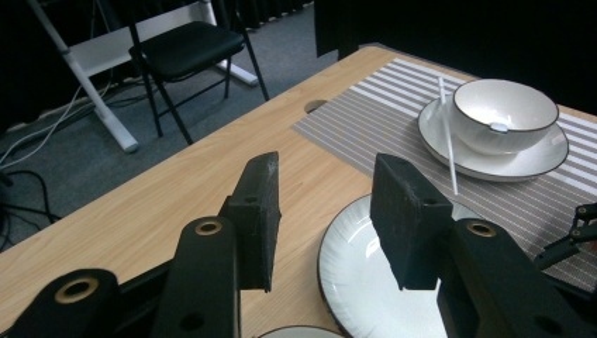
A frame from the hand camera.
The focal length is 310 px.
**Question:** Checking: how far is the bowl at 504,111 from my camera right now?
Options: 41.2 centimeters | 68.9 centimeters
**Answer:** 41.2 centimeters

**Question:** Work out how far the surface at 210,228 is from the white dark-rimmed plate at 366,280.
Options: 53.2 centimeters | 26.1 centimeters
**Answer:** 26.1 centimeters

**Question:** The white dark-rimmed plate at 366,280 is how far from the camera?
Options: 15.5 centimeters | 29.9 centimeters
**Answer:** 29.9 centimeters

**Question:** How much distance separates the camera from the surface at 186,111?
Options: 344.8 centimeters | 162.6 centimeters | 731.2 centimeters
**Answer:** 162.6 centimeters

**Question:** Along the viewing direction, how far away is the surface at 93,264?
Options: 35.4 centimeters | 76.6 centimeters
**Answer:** 35.4 centimeters

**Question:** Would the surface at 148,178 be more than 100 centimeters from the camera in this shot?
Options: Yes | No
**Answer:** No

